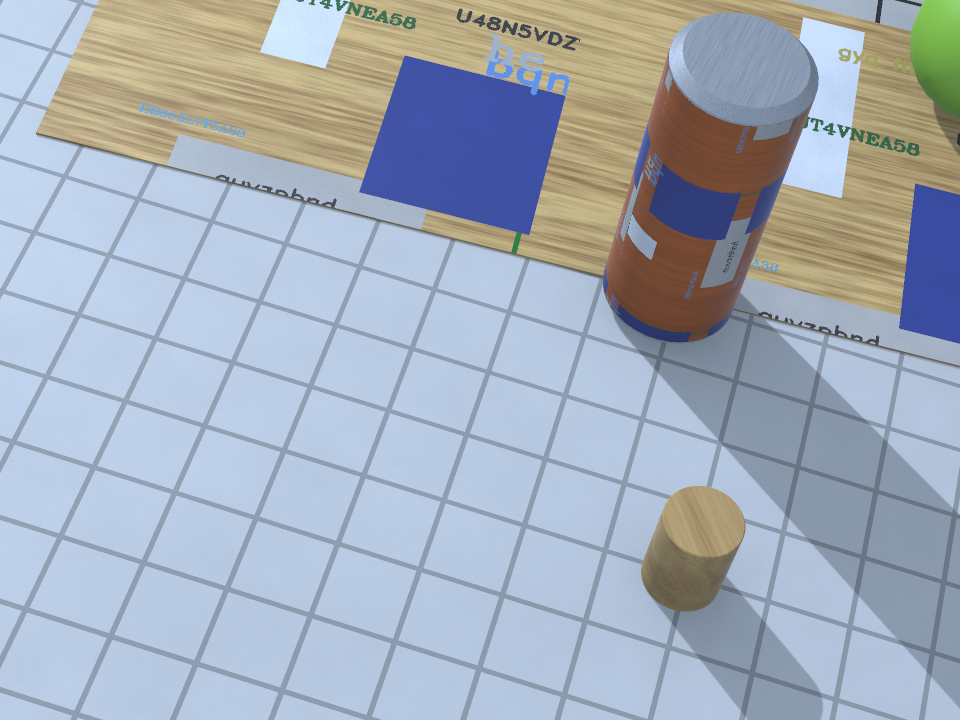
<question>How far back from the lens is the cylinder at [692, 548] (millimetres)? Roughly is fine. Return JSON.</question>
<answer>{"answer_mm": 703}</answer>
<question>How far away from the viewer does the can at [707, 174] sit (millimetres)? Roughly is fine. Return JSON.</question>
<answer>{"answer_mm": 718}</answer>
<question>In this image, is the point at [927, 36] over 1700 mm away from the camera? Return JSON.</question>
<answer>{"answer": false}</answer>
